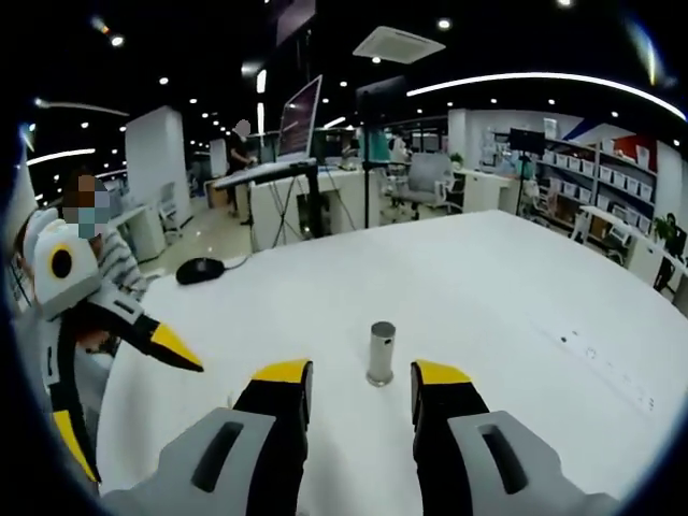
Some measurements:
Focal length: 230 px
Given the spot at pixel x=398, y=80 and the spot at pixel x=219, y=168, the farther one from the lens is the spot at pixel x=219, y=168.
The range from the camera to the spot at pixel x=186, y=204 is 3.56 meters.
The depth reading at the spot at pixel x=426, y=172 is 2.49 meters.
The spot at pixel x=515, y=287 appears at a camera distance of 0.31 meters.
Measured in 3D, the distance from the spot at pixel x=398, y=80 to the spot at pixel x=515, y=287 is 1.76 meters.
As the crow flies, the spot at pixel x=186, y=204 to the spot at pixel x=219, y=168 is 1.46 meters.
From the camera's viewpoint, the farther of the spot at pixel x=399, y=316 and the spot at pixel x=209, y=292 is the spot at pixel x=209, y=292.
